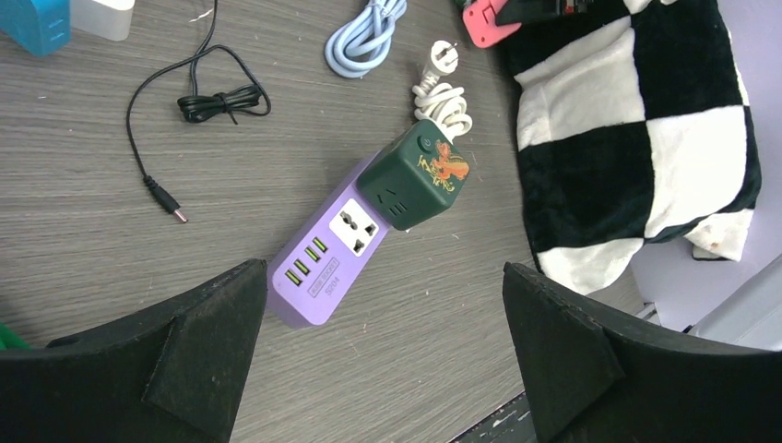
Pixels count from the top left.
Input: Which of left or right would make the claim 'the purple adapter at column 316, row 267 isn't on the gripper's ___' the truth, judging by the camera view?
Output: right
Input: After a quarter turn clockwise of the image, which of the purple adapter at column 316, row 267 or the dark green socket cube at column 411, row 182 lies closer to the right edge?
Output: the dark green socket cube
